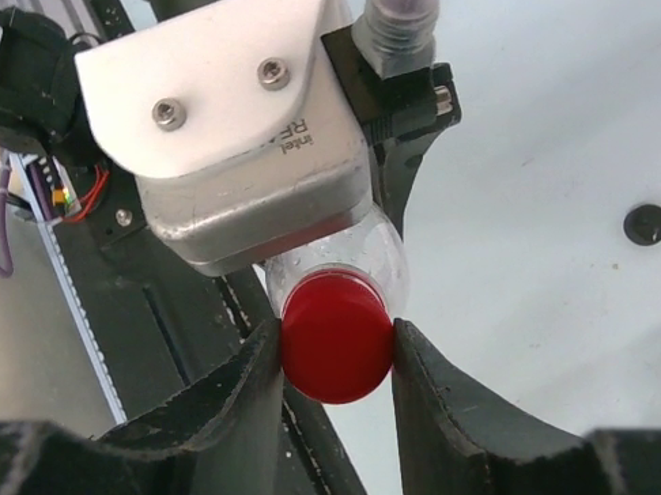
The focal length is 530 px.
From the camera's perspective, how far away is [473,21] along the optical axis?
1.496ft

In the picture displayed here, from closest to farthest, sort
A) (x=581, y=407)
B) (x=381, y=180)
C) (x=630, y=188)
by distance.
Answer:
(x=381, y=180)
(x=581, y=407)
(x=630, y=188)

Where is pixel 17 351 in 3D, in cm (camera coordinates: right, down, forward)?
(-27.8, 9.2, 46.9)

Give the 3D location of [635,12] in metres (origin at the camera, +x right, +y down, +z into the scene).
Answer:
(0.248, -0.191, 0.431)

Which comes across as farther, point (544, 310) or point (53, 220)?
point (53, 220)

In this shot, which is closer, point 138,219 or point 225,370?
point 225,370

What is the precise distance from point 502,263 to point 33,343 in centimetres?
40.6

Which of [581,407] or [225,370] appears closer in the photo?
[225,370]

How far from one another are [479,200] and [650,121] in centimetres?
14.5

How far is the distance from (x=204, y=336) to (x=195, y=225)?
36.4 centimetres

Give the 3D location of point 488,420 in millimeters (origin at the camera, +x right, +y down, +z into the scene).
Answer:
(23, 26, 77)

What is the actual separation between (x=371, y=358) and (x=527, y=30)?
15.96 inches

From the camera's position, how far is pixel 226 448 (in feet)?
0.231

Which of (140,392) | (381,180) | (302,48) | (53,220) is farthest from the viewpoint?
(53,220)

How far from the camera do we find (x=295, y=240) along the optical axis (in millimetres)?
110

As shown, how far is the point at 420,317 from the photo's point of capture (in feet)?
1.356

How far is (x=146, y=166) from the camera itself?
9.4 centimetres

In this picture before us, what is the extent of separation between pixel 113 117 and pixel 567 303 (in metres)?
0.375

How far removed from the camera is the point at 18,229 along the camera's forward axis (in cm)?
49.7

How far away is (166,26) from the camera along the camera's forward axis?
9.9 cm

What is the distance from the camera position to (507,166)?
424 mm

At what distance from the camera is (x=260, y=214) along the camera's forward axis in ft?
0.316

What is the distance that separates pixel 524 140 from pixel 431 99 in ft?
1.183
